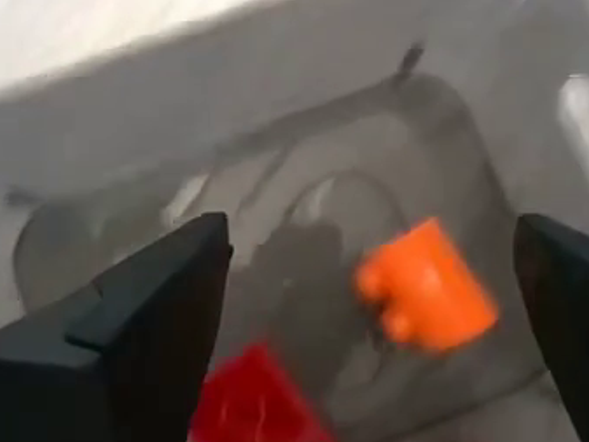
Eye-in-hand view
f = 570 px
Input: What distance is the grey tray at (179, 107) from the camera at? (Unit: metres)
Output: 0.214 metres
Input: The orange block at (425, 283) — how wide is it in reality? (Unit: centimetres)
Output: 3.1 centimetres
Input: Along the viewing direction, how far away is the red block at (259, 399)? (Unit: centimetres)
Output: 17.1 centimetres
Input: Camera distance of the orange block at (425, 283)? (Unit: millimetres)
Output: 154 millimetres
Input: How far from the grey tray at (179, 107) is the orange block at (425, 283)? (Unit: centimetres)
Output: 11.3 centimetres
